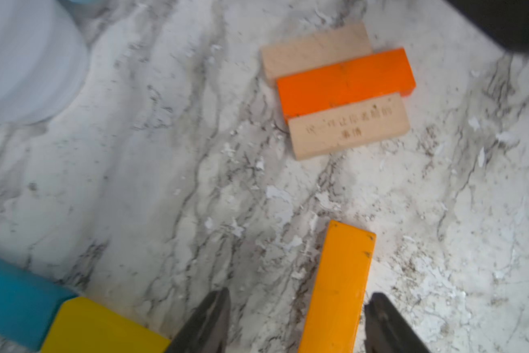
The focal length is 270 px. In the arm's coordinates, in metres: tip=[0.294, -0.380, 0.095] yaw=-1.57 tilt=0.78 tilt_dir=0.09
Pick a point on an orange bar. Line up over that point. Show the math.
Orange bar: at (341, 291)
Where the gripper would land: (304, 274)
Offset right in the image: about 0.022 m
Offset up in the image: about -0.007 m
Image right, in the arm's axes = (cos(yaw), sin(yaw)) = (cos(-1.57), sin(-1.57)) = (0.001, -1.000)
Image up, in the arm's axes = (-sin(yaw), cos(yaw)) = (1.000, 0.001)
Move = offset right * image right + offset up * image up = 0.022 * (0.001, -1.000) + (-0.007) * (1.000, 0.001) = (-0.007, -0.022) m
Target = tip + move = (0.294, -0.380) + (-0.007, -0.022) = (0.287, -0.402) m
Length of the move = sqrt((-0.007)^2 + (-0.022)^2) = 0.023 m
Already lined up (within 0.02 m)? 0.023 >= 0.02, so no
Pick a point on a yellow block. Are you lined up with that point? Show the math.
Yellow block: at (102, 341)
Where the gripper would land: (304, 274)
Offset right in the image: about -0.112 m
Offset up in the image: about -0.031 m
Image right, in the arm's axes = (cos(yaw), sin(yaw)) = (cos(-1.57), sin(-1.57)) = (0.001, -1.000)
Image up, in the arm's axes = (-sin(yaw), cos(yaw)) = (1.000, 0.001)
Move = offset right * image right + offset up * image up = -0.112 * (0.001, -1.000) + (-0.031) * (1.000, 0.001) = (-0.031, 0.112) m
Target = tip + move = (0.294, -0.380) + (-0.031, 0.112) = (0.263, -0.268) m
Length of the move = sqrt((-0.031)^2 + 0.112^2) = 0.116 m
Lined up (within 0.02 m)? 0.116 >= 0.02, so no
